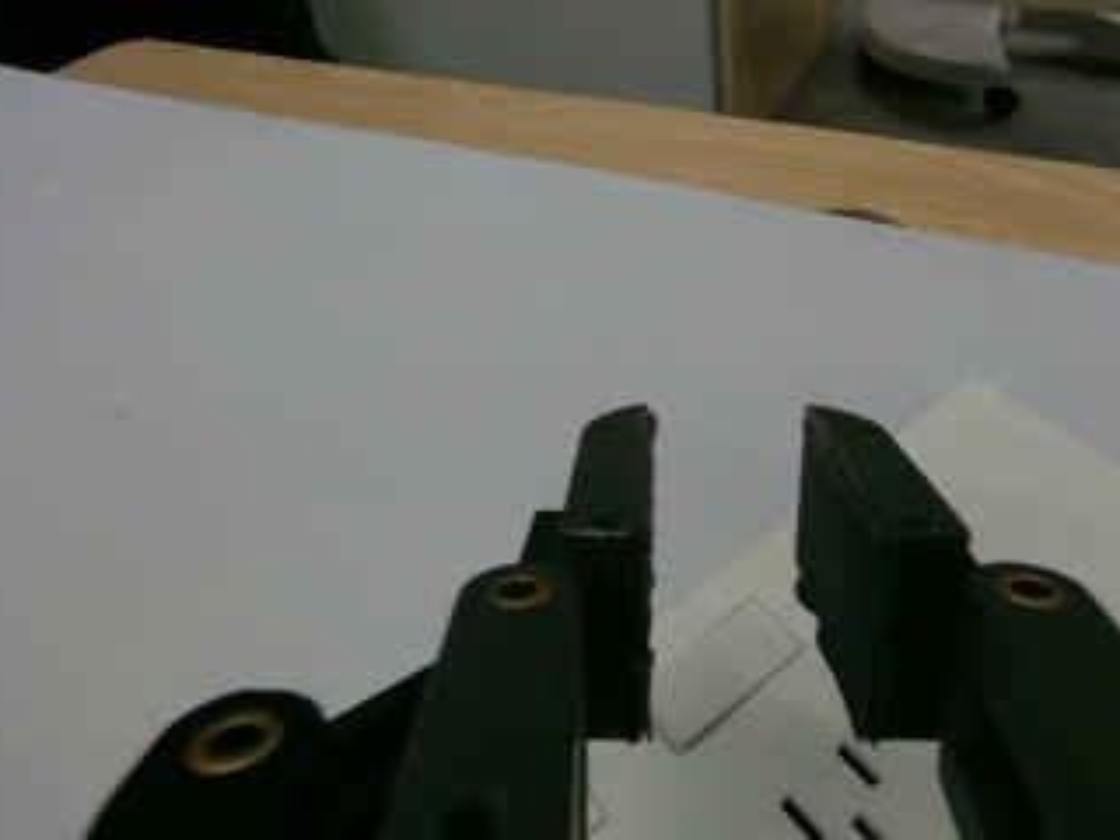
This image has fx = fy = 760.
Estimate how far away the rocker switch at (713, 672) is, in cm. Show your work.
Actual size ~ 1.3 cm
Opposite edges: (691, 646), (741, 704)
Size in pixels = sqrt((741 - 691)**2 + (704 - 646)**2) = 77 px
Depth = focal length * actual size / size in pixels = 760 * 1.3 / 77 = 12.8 cm
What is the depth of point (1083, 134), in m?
1.462
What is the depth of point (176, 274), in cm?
28.4
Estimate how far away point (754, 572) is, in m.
0.146
